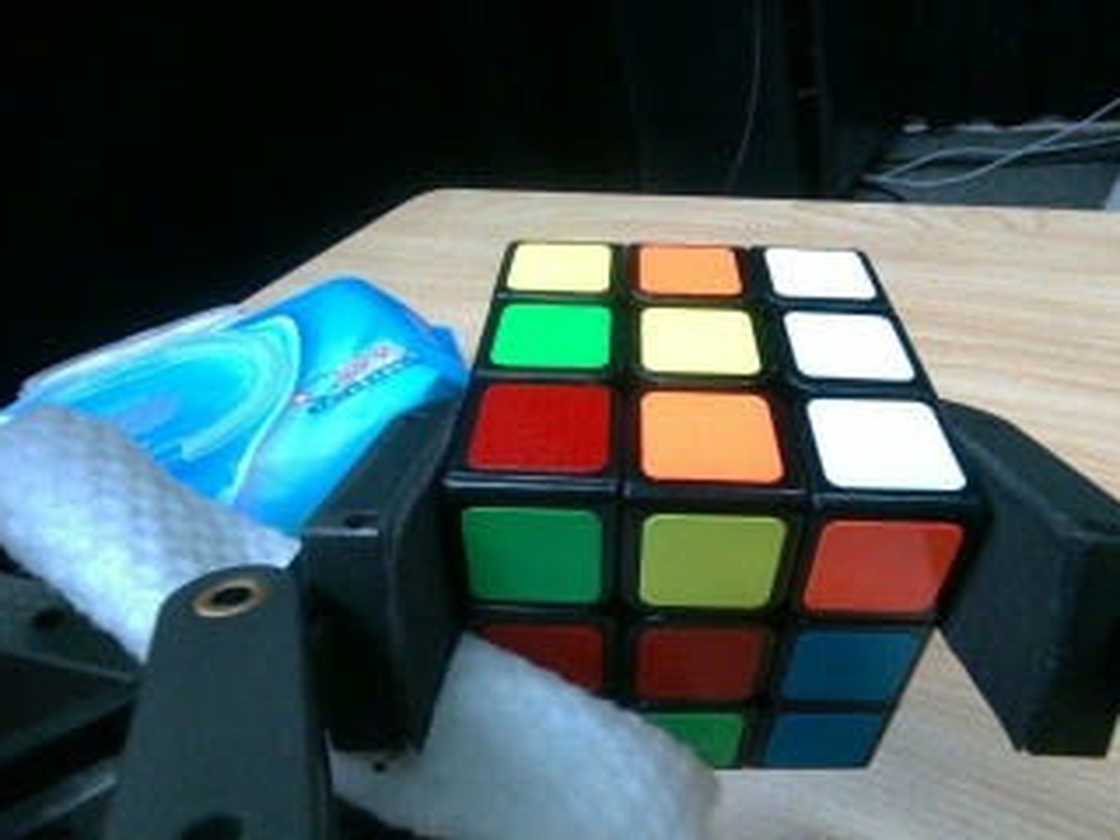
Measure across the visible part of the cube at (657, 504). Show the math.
Actual size ≈ 5.5 cm
Opposite edges: (449, 499), (984, 512)
Size in pixels = √((984 − 449)² + (512 − 499)²) = 535 px
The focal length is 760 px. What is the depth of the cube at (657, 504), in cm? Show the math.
Distance from the camera = focal length × actual size / size in pixels = 760 × 5.5 / 535 = 7.8 cm
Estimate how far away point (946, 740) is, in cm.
17.5
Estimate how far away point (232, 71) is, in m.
0.954
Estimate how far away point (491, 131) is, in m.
1.366
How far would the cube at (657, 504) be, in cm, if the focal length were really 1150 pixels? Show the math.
Distance from the camera = focal length × actual size / size in pixels = 1150 × 5.5 / 535 = 11.8 cm
